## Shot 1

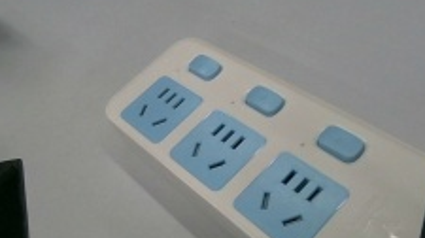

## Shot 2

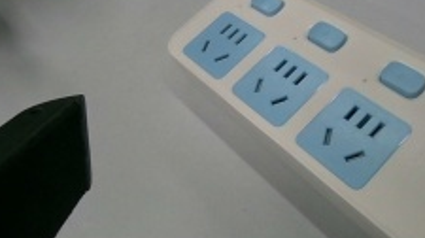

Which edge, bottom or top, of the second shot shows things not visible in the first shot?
bottom
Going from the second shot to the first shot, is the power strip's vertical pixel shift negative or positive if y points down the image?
positive
